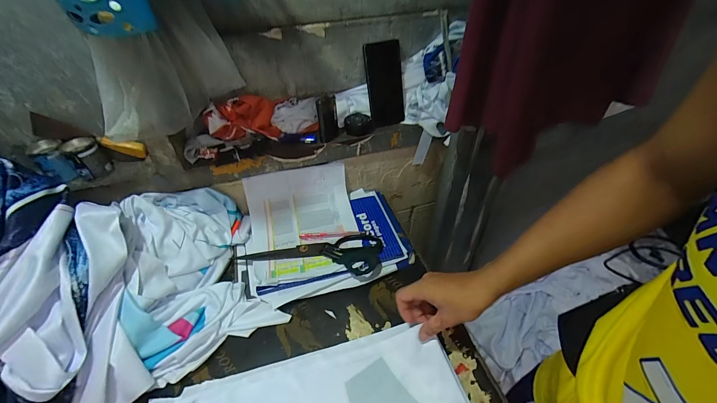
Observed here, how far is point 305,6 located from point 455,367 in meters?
0.659

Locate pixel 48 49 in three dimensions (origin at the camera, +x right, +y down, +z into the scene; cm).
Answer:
(-46.7, -22.9, 45.7)

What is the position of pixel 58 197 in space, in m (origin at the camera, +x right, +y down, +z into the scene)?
(-0.460, -0.005, 0.466)

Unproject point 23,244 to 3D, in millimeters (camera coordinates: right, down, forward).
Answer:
(-442, 57, 401)

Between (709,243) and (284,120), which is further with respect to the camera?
(284,120)

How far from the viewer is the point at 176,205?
598 millimetres

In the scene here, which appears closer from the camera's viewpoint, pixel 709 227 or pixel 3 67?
pixel 709 227

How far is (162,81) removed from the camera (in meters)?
0.476

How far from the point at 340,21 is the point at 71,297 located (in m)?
0.607

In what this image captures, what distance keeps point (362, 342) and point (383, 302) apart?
0.265 feet

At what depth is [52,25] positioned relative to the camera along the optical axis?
17.27 inches

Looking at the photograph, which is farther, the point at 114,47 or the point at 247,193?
the point at 247,193

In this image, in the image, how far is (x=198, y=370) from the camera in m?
0.473

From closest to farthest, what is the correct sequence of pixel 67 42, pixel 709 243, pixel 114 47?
1. pixel 709 243
2. pixel 114 47
3. pixel 67 42

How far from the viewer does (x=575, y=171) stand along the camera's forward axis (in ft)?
2.581

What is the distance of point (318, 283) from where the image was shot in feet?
1.861

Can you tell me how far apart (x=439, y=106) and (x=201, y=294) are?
0.600 meters

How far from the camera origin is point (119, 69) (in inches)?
16.88

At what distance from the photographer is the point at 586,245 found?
0.371 metres

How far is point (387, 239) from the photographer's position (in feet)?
2.048

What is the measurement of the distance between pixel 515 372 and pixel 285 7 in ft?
3.864

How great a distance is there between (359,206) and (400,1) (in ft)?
1.363

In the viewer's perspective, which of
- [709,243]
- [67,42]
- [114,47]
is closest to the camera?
[709,243]
